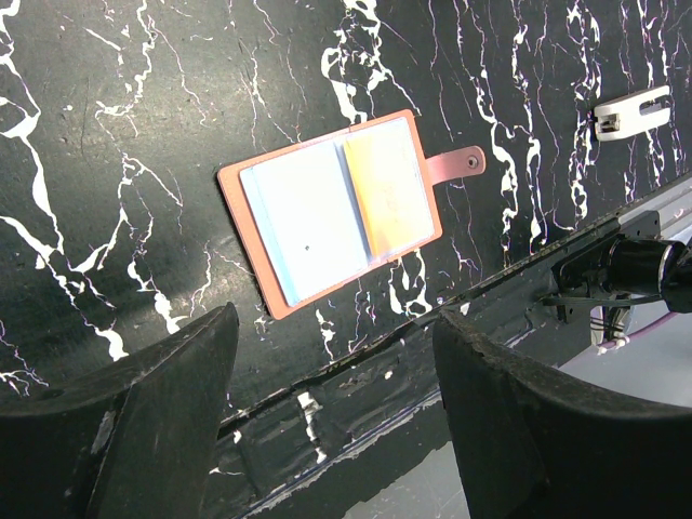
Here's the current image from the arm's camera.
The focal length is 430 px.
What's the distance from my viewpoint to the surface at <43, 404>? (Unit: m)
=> It's about 0.064 meters away.
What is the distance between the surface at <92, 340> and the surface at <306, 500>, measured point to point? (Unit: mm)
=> Close to 196 millimeters.
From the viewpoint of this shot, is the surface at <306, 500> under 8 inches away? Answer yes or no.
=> no
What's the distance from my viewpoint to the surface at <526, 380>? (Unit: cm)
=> It's about 8.4 centimeters away.
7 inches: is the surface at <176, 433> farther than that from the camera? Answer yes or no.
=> no
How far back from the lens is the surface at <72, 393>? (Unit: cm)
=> Around 7.4 centimeters.
